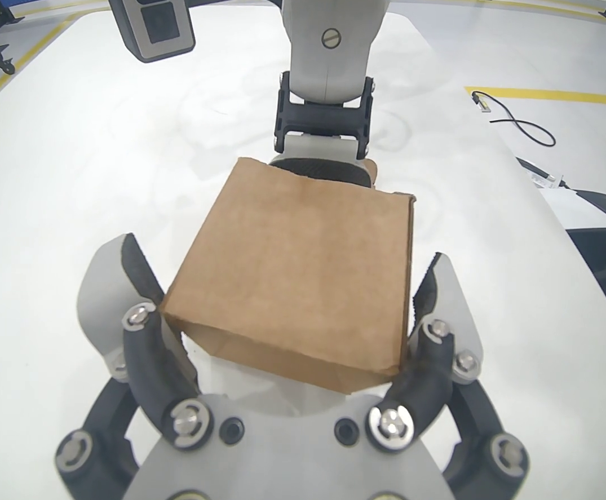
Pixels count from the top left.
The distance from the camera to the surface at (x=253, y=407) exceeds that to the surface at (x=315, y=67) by 0.021 m.
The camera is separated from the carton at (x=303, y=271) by 0.103 m.
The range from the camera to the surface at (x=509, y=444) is 0.065 m.
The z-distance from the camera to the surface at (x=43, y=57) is 0.335 m.
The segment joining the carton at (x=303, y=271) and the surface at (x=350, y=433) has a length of 0.055 m.
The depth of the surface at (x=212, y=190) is 0.222 m.
